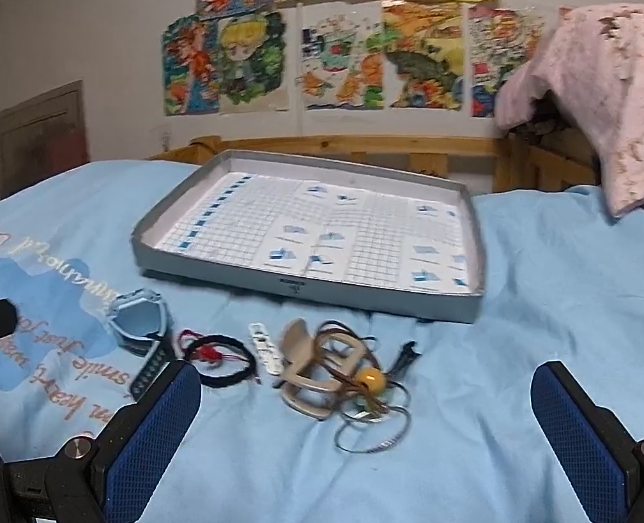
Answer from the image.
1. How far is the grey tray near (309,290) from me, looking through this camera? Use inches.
13.3
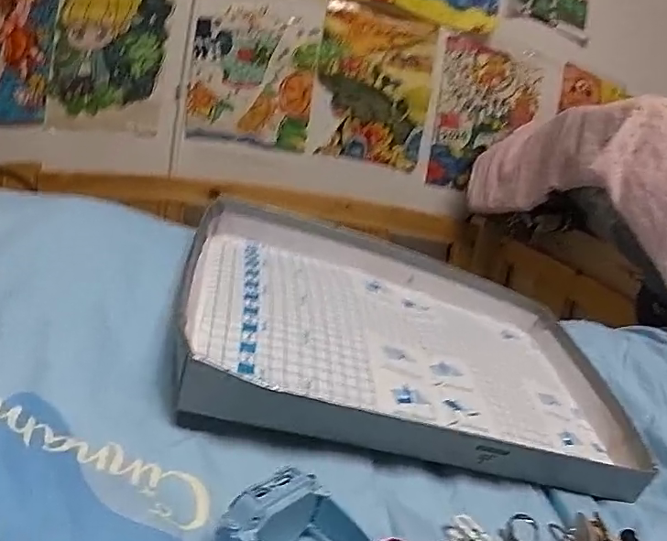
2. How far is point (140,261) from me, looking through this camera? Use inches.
15.1
